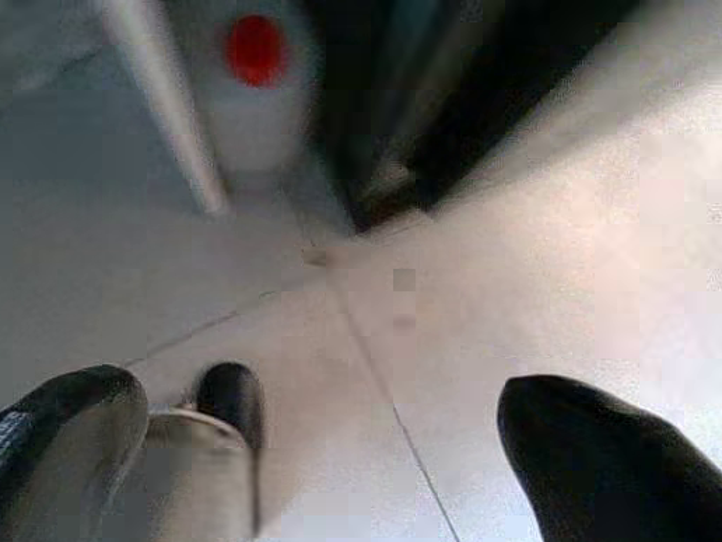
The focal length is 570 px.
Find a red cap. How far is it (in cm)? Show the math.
Location: (255, 45)
Edge pixels: (225, 51), (284, 51)
Apparent size = 284 − 225 = 59 px
Physical size ≈ 4.1 cm
Distance from the camera = focal length × physical size ÷ apparent size = 570 × 4.1 ÷ 59 = 39.6 cm
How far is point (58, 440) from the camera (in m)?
0.072
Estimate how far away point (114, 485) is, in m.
0.097
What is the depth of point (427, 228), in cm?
62.0
